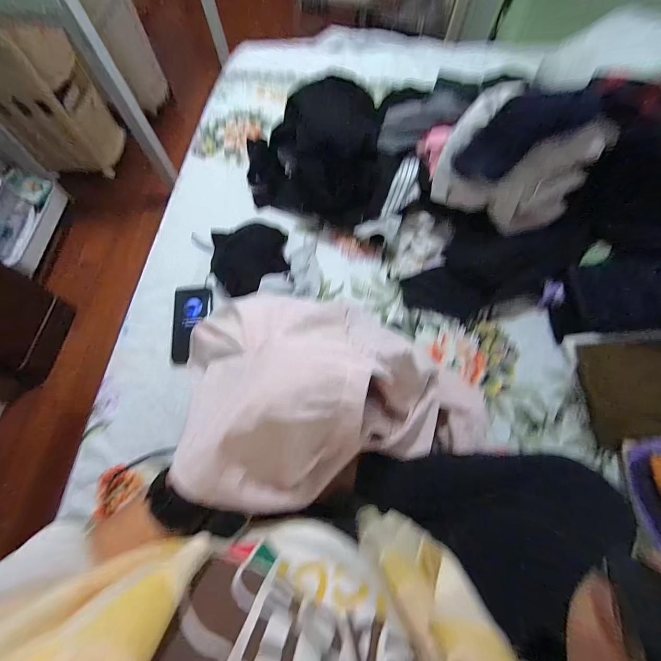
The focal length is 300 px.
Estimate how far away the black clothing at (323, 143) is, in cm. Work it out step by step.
Endpoints: (330, 75), (331, 226)
Real span ≈ 36.1 cm
Span in the image = √((331 - 330)² + (226 - 75)²) = 151 px
Distance = focal length · real span / span in the image = 300 · 36.1 / 151 = 71.7 cm
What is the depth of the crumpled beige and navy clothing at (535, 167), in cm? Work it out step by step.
Endpoints: (592, 90), (493, 224)
Real span ≈ 30.3 cm
Span in the image = √((592 - 493)² + (224 - 90)²) = 167 px
Distance = focal length · real span / span in the image = 300 · 30.3 / 167 = 54.4 cm
